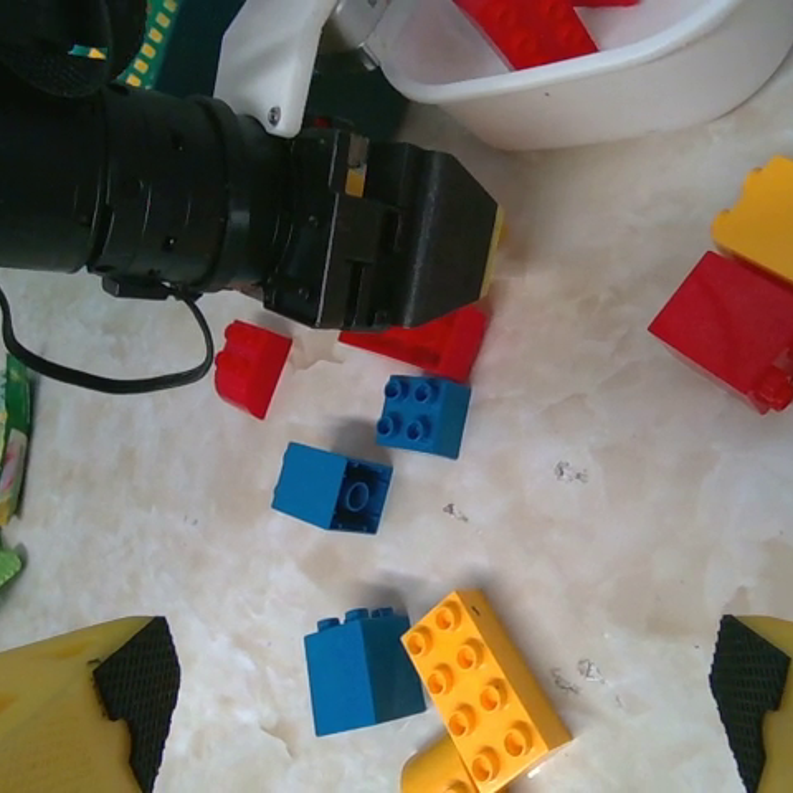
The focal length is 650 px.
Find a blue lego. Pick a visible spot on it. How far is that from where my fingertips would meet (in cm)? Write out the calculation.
Where the fingertips would meet: pixel (447, 649), depth: about 9.3 cm
Blue lego: pixel (360, 669), depth: about 24.6 cm
Ahead = object depth - fingertip depth = 24.6 - 9.3 = 15.3 cm
Right of the fingertips: about -3.2 cm
Down from the fingertips: about 6.6 cm
Straight-line distance = sqrt(ahead^2 + right^2 + down^2) = sqrt(15.3^2 + (-3.2)^2 + 6.6^2) = 17.0 cm
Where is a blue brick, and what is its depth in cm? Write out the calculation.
Position in the image: (427, 408)
Edge pixels: (384, 406), (465, 422)
Apparent size = sqrt((465 - 384)^2 + (422 - 406)^2) = 83 px
Real size: about 3.6 cm
Depth = focal length * real size / apparent size = 650 * 3.6 / 83 = 28.2 cm
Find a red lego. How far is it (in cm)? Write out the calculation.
Position in the image: (737, 322)
Edge pixels: (713, 375), (782, 283)
Apparent size = sqrt((782 - 713)^2 + (375 - 283)^2) = 115 px
Real size: about 3.3 cm
Depth = focal length * real size / apparent size = 650 * 3.3 / 115 = 18.7 cm
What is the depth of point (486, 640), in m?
0.23
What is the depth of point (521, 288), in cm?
28.1
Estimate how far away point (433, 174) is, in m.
0.21
